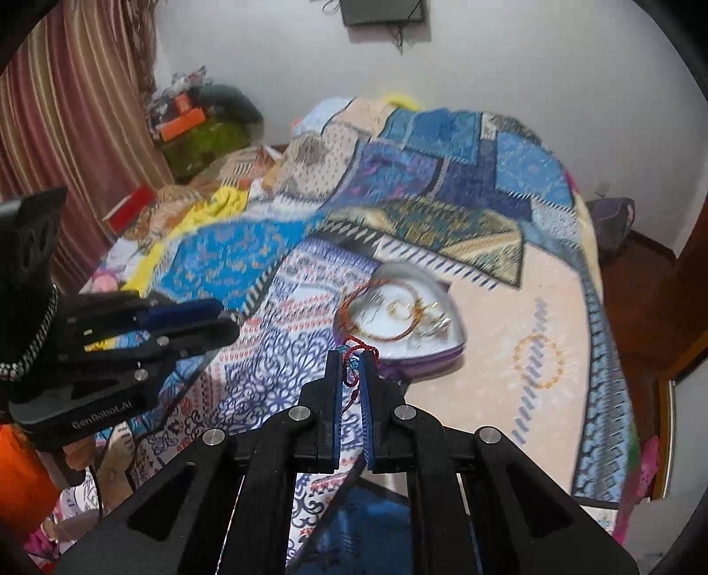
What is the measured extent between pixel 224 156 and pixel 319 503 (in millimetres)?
1363

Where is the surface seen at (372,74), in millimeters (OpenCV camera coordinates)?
(141, -1118, 1066)

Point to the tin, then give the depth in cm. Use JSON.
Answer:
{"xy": [436, 350], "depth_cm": 18.1}

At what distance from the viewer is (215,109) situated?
4.039 feet

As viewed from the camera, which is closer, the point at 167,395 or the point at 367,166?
the point at 167,395

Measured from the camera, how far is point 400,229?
29.1cm

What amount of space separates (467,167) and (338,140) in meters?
0.312

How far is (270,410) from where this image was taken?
0.187 m

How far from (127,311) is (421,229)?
28.4 centimetres

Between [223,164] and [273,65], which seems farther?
[273,65]

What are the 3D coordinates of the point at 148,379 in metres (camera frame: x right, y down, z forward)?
(-0.085, 0.038, 0.092)

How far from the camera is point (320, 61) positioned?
1.083 meters

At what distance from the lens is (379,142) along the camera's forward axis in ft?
1.886

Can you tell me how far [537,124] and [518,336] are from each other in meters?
1.362

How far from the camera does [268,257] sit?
1.064 feet

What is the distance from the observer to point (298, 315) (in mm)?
241

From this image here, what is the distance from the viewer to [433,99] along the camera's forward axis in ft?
3.493
